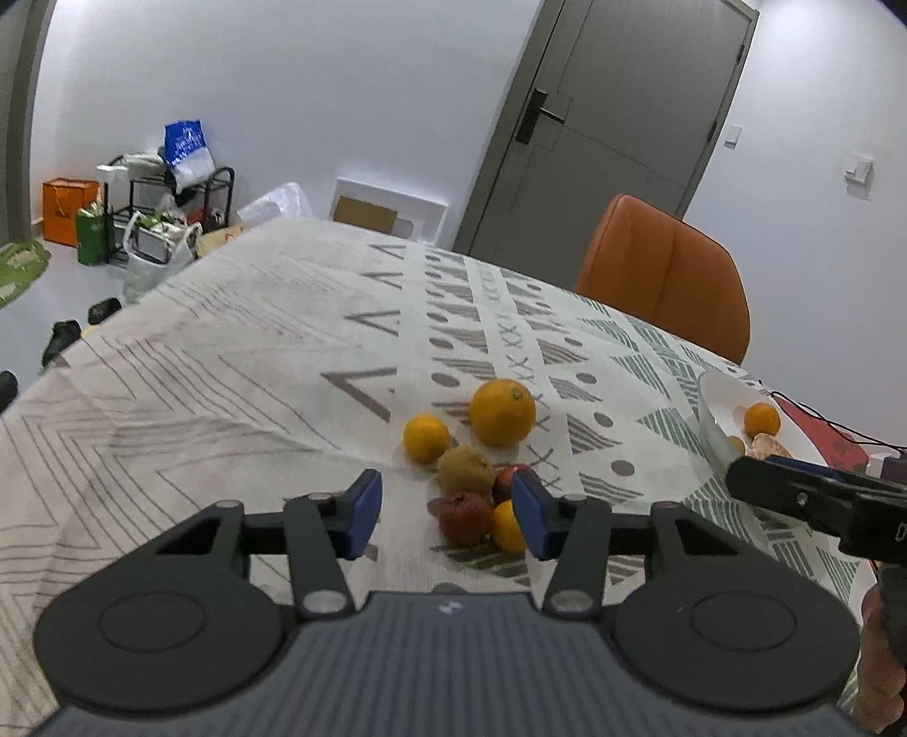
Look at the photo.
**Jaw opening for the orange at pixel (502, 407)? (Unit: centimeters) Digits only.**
3.8

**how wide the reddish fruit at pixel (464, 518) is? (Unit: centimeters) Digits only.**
2.4

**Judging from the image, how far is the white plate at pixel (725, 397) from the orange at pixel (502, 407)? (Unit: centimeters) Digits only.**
29.7

